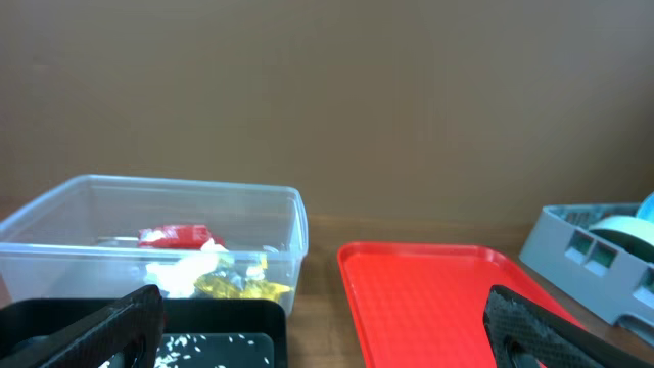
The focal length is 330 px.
How far forward must the end effector still travel before its fingertips draw even with the red tray at (x=419, y=285)? Give it in cm. Answer: 29.7 centimeters
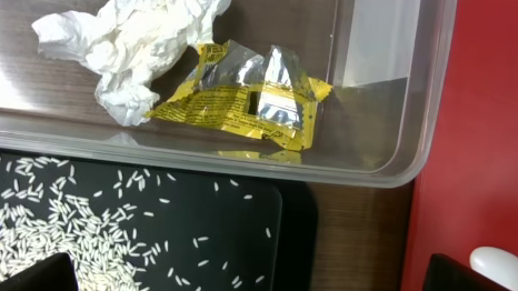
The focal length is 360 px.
How far forward must the end effector still travel before its fingertips draw even with the white spoon at (x=495, y=263)? Give it in cm. Answer: 13.3 centimeters
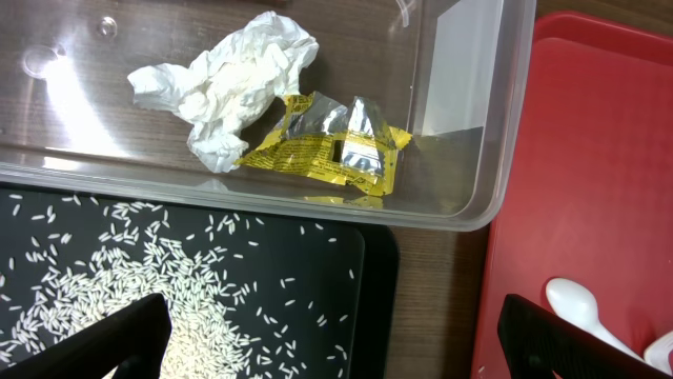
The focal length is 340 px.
How far forward must the end effector still travel before its fingertips draw even with the white tissue at (x=218, y=94)? Give it in cm. Answer: 12.6 centimeters
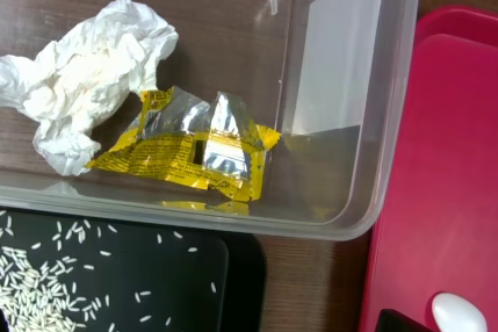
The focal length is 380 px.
How far forward must the end effector still travel before its fingertips draw even with the red tray at (x=468, y=240)? Give it in cm. Answer: 16.5 centimeters
